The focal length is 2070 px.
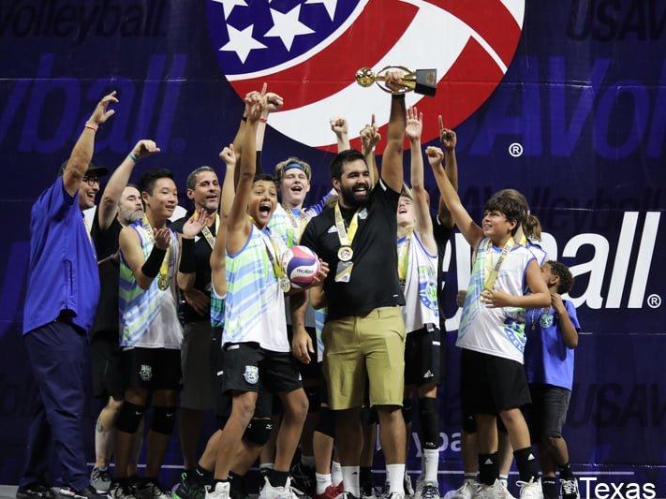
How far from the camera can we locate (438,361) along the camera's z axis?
1225 centimetres

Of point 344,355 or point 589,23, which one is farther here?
point 589,23

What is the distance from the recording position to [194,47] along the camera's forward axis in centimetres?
1401

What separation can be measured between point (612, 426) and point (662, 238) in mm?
1290

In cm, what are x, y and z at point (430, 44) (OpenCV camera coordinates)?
(65, -137, 1383)

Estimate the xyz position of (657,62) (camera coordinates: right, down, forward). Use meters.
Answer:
(2.16, -1.25, 13.82)

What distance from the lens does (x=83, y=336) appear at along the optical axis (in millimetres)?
10864

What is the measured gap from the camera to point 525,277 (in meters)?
11.8

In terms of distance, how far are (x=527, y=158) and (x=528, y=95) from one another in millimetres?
421

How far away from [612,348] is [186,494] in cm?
344

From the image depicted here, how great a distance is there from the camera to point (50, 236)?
10.7 m

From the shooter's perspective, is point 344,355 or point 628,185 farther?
point 628,185

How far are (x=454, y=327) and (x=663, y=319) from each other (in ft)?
4.51

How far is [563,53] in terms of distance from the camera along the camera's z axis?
13820mm

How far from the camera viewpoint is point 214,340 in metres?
11.6

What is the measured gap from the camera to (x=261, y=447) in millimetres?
10921

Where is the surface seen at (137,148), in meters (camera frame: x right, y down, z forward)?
(-1.13, -0.58, 11.97)

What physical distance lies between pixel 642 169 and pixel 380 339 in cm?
352

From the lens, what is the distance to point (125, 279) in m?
12.2

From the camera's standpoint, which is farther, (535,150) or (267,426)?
(535,150)

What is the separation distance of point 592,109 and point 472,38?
3.04 feet
